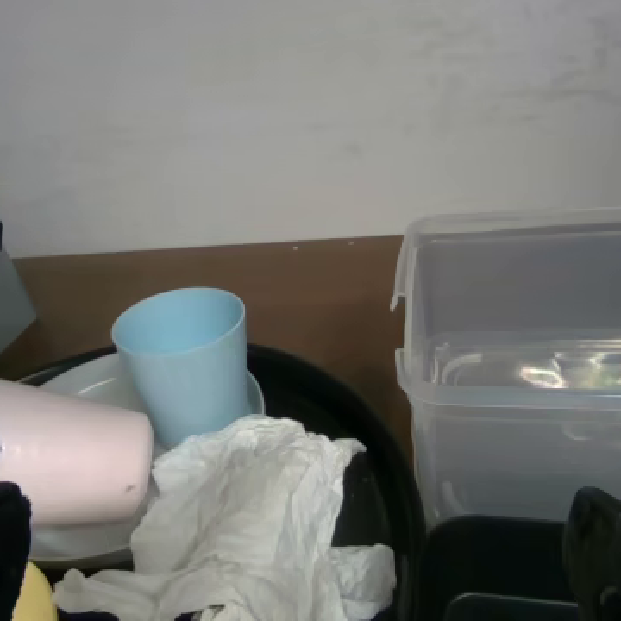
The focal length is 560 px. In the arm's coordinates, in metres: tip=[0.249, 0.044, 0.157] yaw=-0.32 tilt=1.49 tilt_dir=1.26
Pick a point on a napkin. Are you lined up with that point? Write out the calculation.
Napkin: pixel (247, 508)
Spot straight below the gripper: below the image
Error right in the image: about -0.036 m
Error up in the image: about 0.100 m
Image right, in the arm's axes = (cos(yaw), sin(yaw)) = (cos(-0.32), sin(-0.32)) = (0.949, -0.315)
Image up, in the arm's axes = (-sin(yaw), cos(yaw)) = (0.315, 0.949)
Move = error right * image right + error up * image up = -0.036 * (0.949, -0.315) + 0.100 * (0.315, 0.949) = (-0.003, 0.106) m
New position = tip + move = (0.249, 0.044) + (-0.003, 0.106) = (0.246, 0.150) m
Distance to move = sqrt((-0.003)^2 + 0.106^2) = 0.106 m
Lined up (within 0.02 m)? 0.106 >= 0.02, so no
